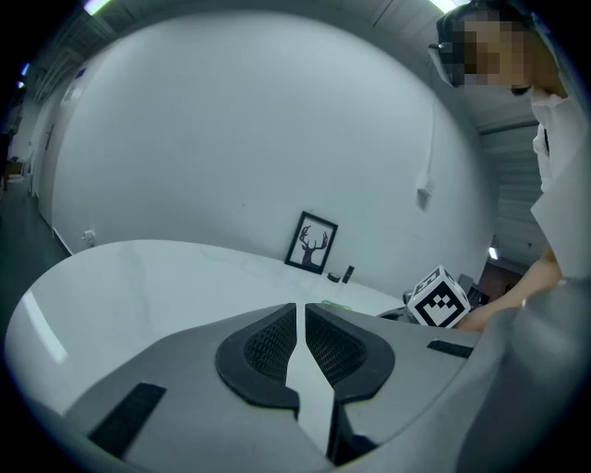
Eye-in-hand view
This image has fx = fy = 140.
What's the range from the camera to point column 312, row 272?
52.2 cm
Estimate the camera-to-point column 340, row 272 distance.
59.0 cm
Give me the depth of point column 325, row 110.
45.0 cm
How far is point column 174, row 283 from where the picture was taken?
20.6 cm
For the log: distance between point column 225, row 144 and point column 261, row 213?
30.1 cm
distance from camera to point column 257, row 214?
50.2 cm
